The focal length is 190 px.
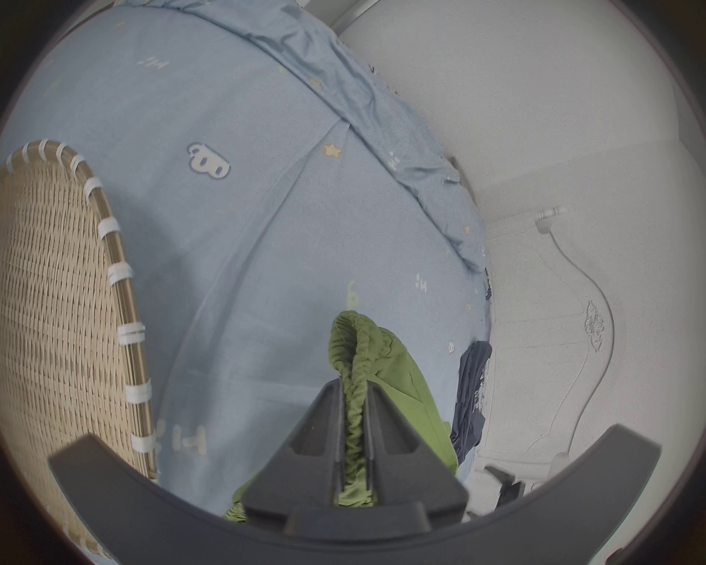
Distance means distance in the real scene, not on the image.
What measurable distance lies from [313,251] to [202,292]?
12.5 centimetres

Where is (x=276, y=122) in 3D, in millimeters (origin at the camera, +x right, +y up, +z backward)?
(-105, 221, -203)

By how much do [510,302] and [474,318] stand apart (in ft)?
1.242

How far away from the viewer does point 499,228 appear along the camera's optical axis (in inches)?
40.72

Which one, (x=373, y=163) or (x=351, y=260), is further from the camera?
(x=373, y=163)

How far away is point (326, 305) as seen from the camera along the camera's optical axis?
21.9 centimetres

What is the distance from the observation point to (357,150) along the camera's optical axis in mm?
321

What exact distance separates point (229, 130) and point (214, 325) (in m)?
0.215

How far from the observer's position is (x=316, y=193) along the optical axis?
23.5cm

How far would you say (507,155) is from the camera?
39.64 inches

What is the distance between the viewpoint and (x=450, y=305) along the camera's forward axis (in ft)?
1.642

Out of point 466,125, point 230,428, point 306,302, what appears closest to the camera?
point 230,428

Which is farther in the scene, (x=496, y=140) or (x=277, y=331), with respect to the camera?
(x=496, y=140)

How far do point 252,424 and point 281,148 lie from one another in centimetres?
31.1

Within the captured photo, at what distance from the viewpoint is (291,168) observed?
21.1cm

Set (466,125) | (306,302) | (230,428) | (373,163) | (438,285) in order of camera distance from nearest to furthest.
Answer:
1. (230,428)
2. (306,302)
3. (373,163)
4. (438,285)
5. (466,125)

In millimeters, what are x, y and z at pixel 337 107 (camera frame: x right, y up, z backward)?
(-30, 343, -292)

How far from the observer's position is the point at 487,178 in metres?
1.234

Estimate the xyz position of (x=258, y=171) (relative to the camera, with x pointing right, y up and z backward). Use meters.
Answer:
(-0.106, 0.125, -0.181)

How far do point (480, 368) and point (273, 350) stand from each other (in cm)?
69.3

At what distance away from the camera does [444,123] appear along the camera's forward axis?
38.77 inches

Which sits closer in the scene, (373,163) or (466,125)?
(373,163)

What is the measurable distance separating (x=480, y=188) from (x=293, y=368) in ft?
6.085
